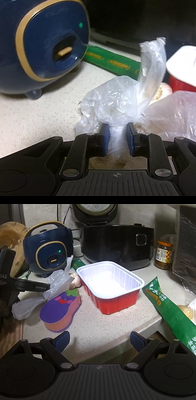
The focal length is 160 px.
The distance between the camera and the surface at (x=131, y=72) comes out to 9.4 inches.
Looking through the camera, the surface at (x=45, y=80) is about 7.8 inches away.
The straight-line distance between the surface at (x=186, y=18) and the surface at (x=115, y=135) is 9.1 inches.
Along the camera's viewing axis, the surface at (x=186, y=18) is 8.4 inches out.
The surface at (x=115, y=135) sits 5.1 inches from the camera.
